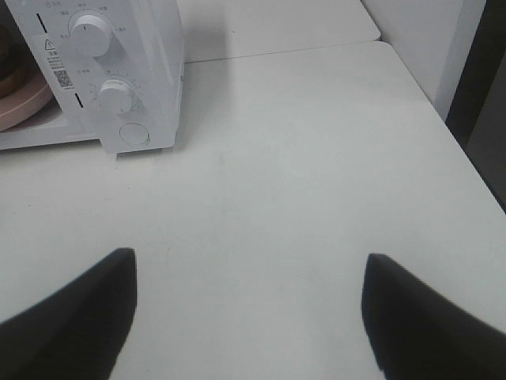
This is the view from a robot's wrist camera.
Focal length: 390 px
Q1. Would you agree or disagree that, from the camera's view, the round button seen at x=90, y=33 is not on the gripper's left?
A1. disagree

Q2. Scanning the camera image from right to left, does the round button seen at x=90, y=33 show up later than the gripper?
A2. yes

